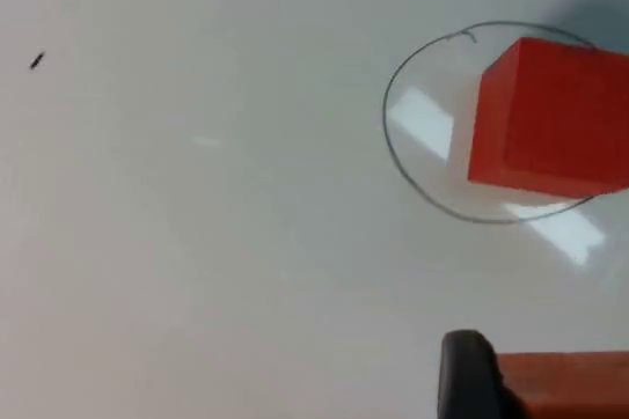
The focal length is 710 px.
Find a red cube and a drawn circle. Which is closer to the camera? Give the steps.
Red cube: at (557, 129), depth ≈ 25.6 cm
Drawn circle: at (467, 32), depth ≈ 31.8 cm
Compare the depths: 25.6 < 31.8
Answer: red cube
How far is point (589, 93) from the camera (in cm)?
25.8
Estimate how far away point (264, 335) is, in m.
0.292
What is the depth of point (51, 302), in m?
0.287
